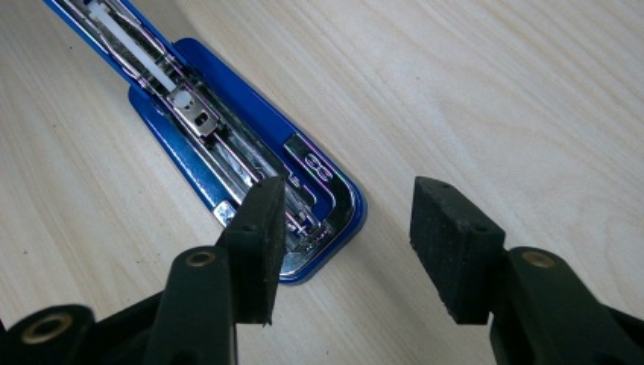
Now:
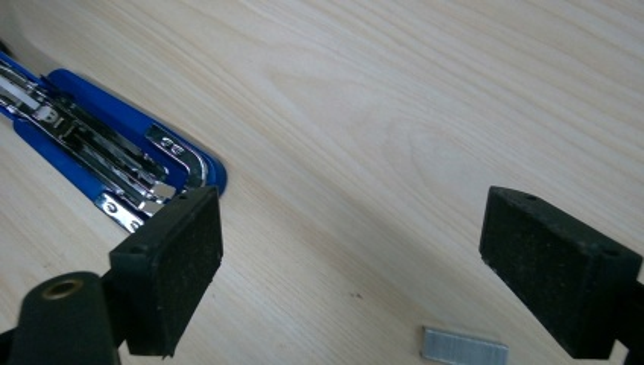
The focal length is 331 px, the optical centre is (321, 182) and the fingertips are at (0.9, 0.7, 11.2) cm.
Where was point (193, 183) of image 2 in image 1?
[338, 218]
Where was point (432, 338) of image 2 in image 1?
out of view
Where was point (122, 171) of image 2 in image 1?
[254, 182]
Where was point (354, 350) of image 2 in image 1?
out of view
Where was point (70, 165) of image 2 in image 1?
[189, 155]
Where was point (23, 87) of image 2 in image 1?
[159, 59]
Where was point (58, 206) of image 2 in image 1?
[162, 196]
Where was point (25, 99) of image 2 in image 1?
[157, 74]
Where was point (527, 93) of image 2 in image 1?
out of view
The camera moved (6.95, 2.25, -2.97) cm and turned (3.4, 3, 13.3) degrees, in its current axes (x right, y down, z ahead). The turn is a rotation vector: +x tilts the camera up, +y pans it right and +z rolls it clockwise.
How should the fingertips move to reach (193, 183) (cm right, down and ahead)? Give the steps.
Match in image 1: (338, 218)
Lens distortion: small
With the camera's turn undone = (338, 218) rotated by (-3.4, -3, -13.3) degrees = (331, 235)
Disparity in x = 331 − 193 = 138 px
Pixels from centre = 331 − 321 = 10 px
Depth = (focal length × move right − pixels from centre × move ahead) ÷ disparity = (331 × 6.95 − 10 × (-2.97)) ÷ 138 = (2300.45 − (-29.7)) ÷ 138 = 2330.15 ÷ 138 = 16.9 cm
Right of the camera = (x − centre x) × depth ÷ focal length = (193 − 321) × 16.9 ÷ 331 = -6.5 cm
Down from the camera = (y − centre y) × depth ÷ focal length = (183 − 182) × 16.9 ÷ 331 = 0.1 cm
Offset = (right, down, depth) − fingertips = (-6.5, 0.1, 16.9) − (0.9, 0.7, 11.2) = (-7.4, -0.6, 5.7) cm
Would closing now pinch that exact spot? no
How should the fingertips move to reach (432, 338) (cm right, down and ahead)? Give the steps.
Match in image 1: out of view, so can't triangulate
Depth by eye ≈ 14.9 cm
Right of the camera = (x − centre x) × depth ÷ focal length = (432 − 321) × 14.9 ÷ 331 = 5.0 cm
Down from the camera = (y − centre y) × depth ÷ focal length = (338 − 182) × 14.9 ÷ 331 = 7.0 cm
Offset = (right, down, depth) − fingertips = (5.0, 7.0, 14.9) − (0.9, 0.7, 11.2) = (4.1, 6.3, 3.7) cm
Would closing now pinch that exact spot? no
